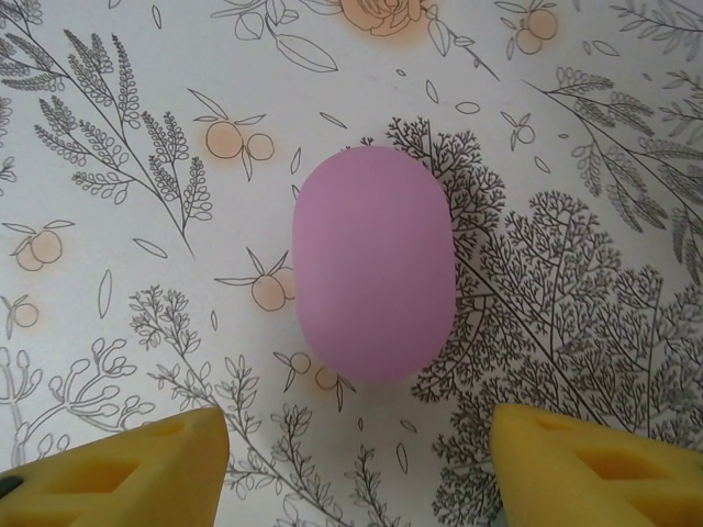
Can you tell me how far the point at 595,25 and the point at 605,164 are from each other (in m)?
0.045

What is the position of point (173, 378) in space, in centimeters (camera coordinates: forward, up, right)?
(12.5, -3.4, -5.3)

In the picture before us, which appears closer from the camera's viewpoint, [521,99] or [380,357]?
[380,357]

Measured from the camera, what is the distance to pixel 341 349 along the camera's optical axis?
0.355ft

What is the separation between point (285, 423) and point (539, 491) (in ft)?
0.249

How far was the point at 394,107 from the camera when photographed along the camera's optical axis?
0.434ft

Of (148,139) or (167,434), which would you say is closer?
(167,434)

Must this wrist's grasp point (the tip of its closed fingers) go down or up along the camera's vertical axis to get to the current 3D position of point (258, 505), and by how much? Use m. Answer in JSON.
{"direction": "down", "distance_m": 0.035}

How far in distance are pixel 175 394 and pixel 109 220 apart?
0.180 feet

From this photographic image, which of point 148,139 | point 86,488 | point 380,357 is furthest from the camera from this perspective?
point 148,139

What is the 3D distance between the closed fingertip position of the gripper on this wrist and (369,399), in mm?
35

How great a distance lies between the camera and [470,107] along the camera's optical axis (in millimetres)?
134

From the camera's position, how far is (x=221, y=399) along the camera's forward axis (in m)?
0.125

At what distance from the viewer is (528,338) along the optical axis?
132 mm

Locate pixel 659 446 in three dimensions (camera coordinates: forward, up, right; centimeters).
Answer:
(7.0, -3.0, 5.0)

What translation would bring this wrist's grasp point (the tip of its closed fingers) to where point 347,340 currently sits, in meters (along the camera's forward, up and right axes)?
(0.014, 0.016, -0.003)

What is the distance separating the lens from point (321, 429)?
12.7cm

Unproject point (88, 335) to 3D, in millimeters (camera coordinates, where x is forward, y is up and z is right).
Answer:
(124, -21, -77)

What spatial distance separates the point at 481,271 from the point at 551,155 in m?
0.044

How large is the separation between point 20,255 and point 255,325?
0.233 feet

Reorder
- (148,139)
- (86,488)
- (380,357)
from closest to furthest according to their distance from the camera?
(86,488) → (380,357) → (148,139)

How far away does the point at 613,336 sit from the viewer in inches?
5.26

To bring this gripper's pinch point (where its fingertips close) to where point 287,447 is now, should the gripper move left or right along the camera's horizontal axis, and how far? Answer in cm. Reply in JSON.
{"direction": "left", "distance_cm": 2.1}

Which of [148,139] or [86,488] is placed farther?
[148,139]

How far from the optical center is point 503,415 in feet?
0.288

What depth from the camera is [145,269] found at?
12.5 centimetres

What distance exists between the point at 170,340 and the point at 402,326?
2.71 inches
